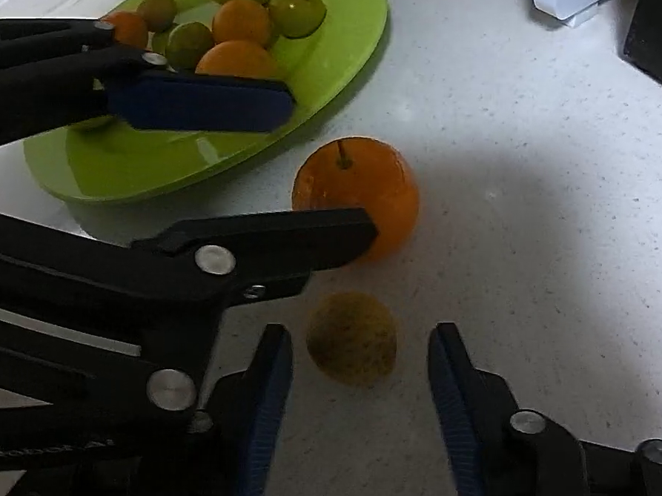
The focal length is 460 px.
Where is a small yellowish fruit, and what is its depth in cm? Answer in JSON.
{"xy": [351, 337], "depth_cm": 11.8}
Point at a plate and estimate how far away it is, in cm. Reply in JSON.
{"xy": [346, 15], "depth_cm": 21.7}
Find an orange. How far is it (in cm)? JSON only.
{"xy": [383, 178], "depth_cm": 13.5}
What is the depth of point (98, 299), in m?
0.067
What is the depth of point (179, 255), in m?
0.081
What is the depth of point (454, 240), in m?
0.156
